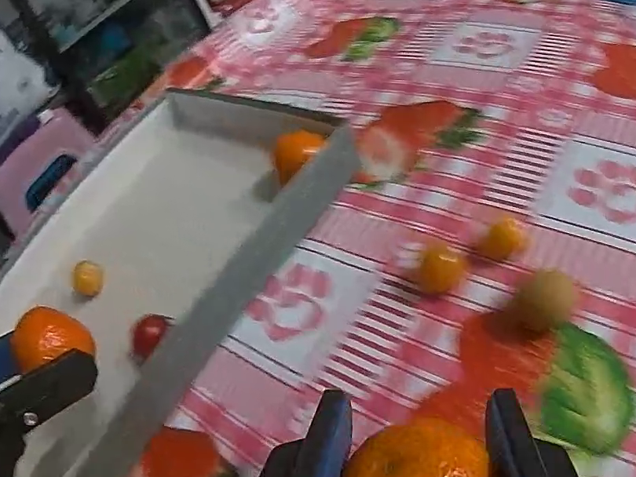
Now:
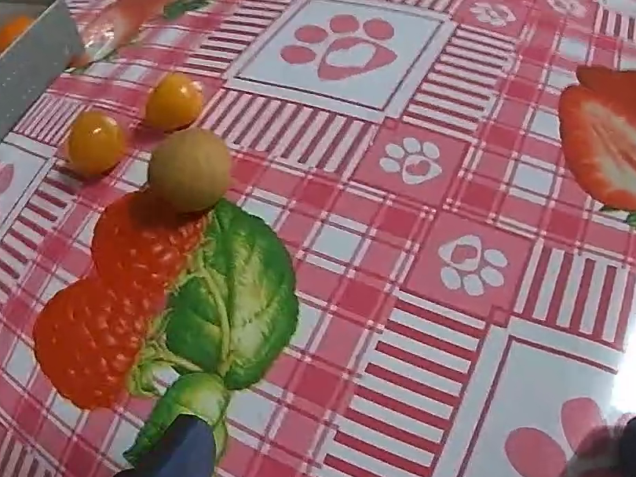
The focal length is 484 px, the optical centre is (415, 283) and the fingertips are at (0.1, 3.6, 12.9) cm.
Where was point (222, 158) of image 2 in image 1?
[570, 293]
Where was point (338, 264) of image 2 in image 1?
out of view
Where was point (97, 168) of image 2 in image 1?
[439, 288]
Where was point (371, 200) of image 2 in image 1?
out of view
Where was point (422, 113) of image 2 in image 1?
out of view
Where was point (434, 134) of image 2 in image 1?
out of view
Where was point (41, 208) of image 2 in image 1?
[382, 317]
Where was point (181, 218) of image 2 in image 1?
[531, 333]
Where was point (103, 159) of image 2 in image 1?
[446, 281]
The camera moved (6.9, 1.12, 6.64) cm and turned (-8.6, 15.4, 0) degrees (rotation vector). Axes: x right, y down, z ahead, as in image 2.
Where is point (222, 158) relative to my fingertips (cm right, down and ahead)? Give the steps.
Match in image 1: (570, 293)
Lens distortion: too large to triangulate
Depth by eye ≈ 13.1 cm
Right of the camera ≈ -5.7 cm
Down from the camera ≈ -3.7 cm
Offset = (right, down, depth) − fingertips = (-5.7, -3.7, 13.1) − (0.1, 3.6, 12.9) = (-5.8, -7.3, 0.2) cm
If I closed now, would that point be between the fingertips? no
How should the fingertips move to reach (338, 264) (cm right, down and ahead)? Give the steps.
Match in image 1: out of view, so can't triangulate
Depth by eye ≈ 13.4 cm
Right of the camera = (x − centre x) × depth / focal length = (338 − 415) × 13.4 / 484 = -2.1 cm
Down from the camera = (y − centre y) × depth / focal length = (264 − 283) × 13.4 / 484 = -0.5 cm
Offset = (right, down, depth) − fingertips = (-2.1, -0.5, 13.4) − (0.1, 3.6, 12.9) = (-2.2, -4.1, 0.5) cm
If I closed now, would that point be between the fingertips? no
